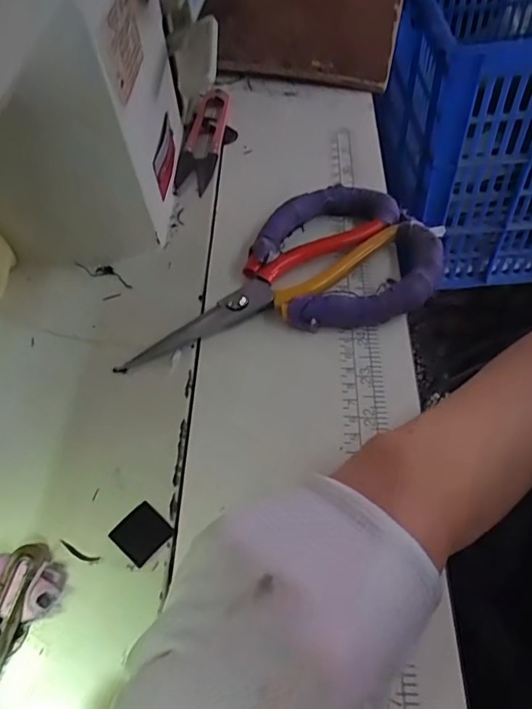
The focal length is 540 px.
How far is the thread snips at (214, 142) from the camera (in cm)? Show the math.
Edge pixels: (219, 88), (175, 194)
Actual size ≈ 8.8 cm
Size in pixels = √((219 − 175)² + (194 − 88)²) = 115 px
Distance from the camera = focal length × actual size ÷ size in pixels = 540 × 8.8 ÷ 115 = 41.3 cm
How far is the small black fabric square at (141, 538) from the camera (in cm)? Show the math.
Edge pixels: (160, 515), (122, 552)
Actual size ≈ 2.4 cm
Size in pixels = √((160 − 122)² + (552 − 515)²) = 53 px
Distance from the camera = focal length × actual size ÷ size in pixels = 540 × 2.4 ÷ 53 = 24.5 cm
